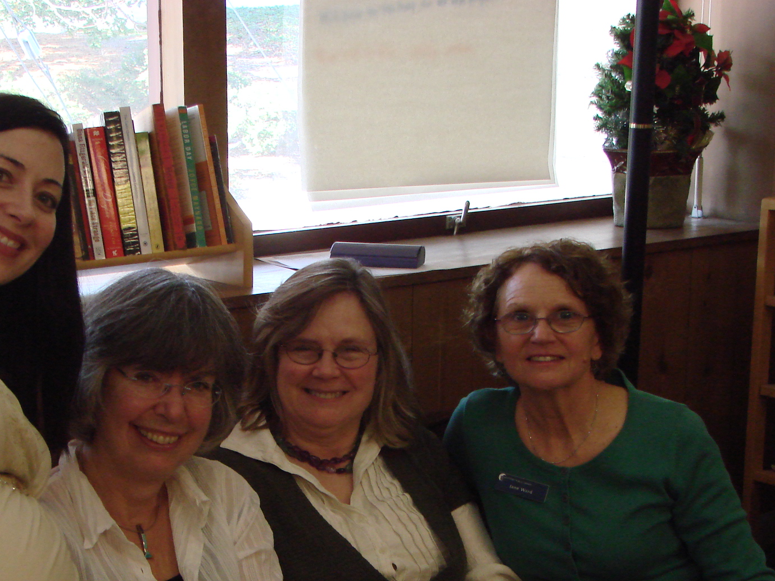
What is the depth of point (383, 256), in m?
2.420
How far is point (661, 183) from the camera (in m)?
2.902
